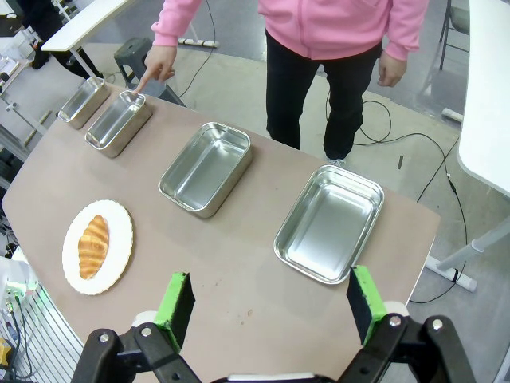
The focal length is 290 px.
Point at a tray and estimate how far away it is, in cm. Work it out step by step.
Position in the image: (321, 238)
Edge pixels: (295, 204), (365, 242)
Span in the image = √((365 − 295)² + (242 − 204)²) = 80 px
Physical span ≈ 13.5 cm
Depth = focal length × physical span ÷ span in the image = 290 × 13.5 ÷ 80 = 48.9 cm
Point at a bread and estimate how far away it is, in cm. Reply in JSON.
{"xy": [92, 243], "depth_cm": 54.1}
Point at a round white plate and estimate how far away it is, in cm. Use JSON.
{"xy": [117, 219], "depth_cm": 59.3}
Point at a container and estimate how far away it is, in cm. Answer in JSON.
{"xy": [82, 99], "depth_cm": 84.6}
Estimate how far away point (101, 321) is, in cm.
50.5
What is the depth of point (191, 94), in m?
2.079
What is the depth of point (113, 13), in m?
1.140
